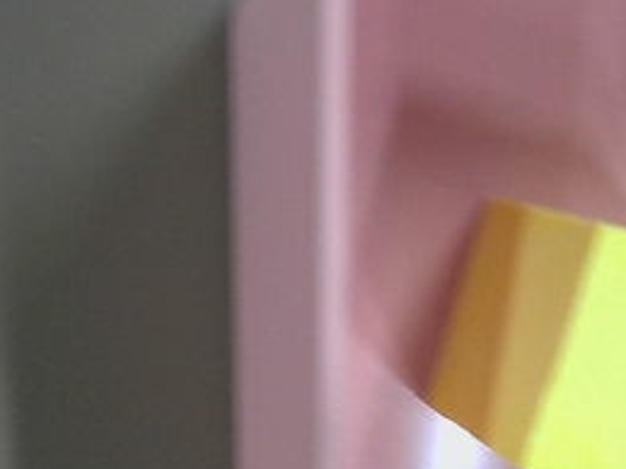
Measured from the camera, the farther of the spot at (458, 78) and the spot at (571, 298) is the spot at (458, 78).
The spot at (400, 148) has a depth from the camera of 30.8 centimetres.
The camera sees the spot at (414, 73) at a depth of 30.6 centimetres.
